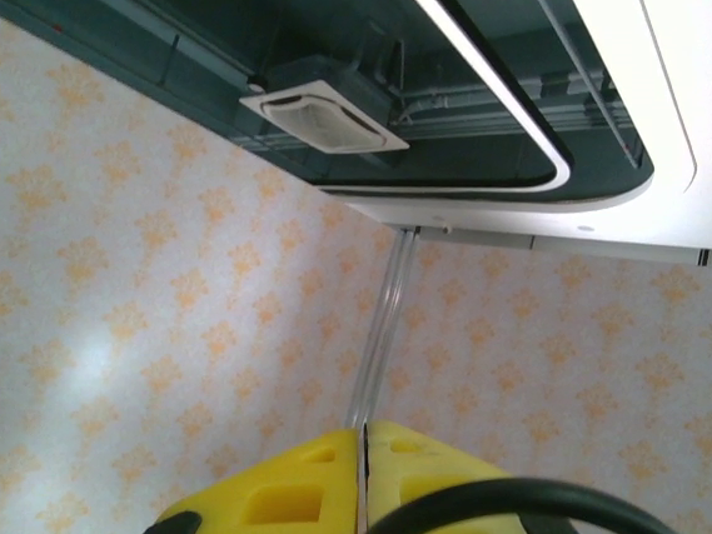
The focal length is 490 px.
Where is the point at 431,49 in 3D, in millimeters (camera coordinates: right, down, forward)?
(510, -1474, 3311)

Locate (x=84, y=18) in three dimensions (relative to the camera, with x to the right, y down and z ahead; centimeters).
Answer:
(-169.4, -155.5, 307.9)

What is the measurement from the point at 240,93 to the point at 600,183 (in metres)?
2.701

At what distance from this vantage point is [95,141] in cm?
58.1

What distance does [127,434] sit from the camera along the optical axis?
25.70 inches

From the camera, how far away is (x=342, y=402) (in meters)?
0.948

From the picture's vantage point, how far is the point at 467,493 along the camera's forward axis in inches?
2.37

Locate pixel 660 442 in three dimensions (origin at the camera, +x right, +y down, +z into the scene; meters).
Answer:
(0.412, 0.238, 0.653)

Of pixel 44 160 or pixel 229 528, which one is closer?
pixel 229 528

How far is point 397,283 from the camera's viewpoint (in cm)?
98.0

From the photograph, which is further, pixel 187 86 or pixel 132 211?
pixel 187 86

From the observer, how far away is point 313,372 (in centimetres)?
88.4

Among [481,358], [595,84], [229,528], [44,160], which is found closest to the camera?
[229,528]

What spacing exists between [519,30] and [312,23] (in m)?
1.376

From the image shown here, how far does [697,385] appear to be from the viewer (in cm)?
64.0

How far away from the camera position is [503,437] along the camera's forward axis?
0.794m

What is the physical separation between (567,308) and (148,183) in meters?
0.641

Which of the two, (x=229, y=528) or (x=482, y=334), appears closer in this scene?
(x=229, y=528)

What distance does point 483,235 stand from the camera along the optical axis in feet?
15.182

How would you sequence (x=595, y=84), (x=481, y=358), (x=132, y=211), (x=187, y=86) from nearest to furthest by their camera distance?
1. (x=132, y=211)
2. (x=481, y=358)
3. (x=595, y=84)
4. (x=187, y=86)

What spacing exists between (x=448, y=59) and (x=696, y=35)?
65.78 inches

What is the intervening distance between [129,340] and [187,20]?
121.53 inches

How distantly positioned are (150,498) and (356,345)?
428 mm
